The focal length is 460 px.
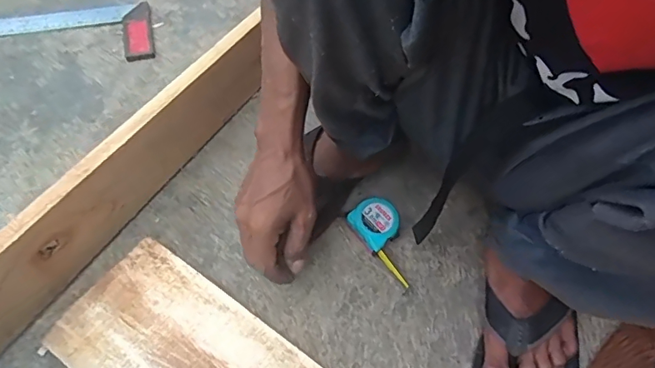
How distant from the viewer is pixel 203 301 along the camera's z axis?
50.2 cm

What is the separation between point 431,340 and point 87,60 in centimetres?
61.1

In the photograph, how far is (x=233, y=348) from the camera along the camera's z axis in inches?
18.98

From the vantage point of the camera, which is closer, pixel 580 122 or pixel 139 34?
pixel 580 122

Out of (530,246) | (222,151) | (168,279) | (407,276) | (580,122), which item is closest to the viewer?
(580,122)

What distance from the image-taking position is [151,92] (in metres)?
0.672

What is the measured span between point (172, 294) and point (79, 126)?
0.282m

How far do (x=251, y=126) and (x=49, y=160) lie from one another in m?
0.260

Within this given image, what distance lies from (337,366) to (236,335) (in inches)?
4.52

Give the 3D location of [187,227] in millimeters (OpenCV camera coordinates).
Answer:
(-171, 53, 568)

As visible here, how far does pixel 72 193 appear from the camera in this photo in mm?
440

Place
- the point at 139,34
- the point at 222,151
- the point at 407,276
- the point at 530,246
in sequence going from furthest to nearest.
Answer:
1. the point at 139,34
2. the point at 222,151
3. the point at 407,276
4. the point at 530,246

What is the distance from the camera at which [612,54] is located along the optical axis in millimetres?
253

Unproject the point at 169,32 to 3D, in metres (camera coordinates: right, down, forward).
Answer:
(-0.249, -0.238, 0.732)

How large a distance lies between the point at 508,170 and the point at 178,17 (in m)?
0.580

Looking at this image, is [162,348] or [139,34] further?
[139,34]

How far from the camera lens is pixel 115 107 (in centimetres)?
64.5

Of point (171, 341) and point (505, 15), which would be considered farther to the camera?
point (171, 341)

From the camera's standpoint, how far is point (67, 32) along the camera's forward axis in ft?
2.319

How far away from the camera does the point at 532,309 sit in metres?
0.500

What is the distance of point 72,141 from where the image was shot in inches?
24.09

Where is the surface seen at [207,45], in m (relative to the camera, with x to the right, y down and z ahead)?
(-0.190, -0.219, 0.732)

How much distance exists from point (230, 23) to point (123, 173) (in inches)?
14.40
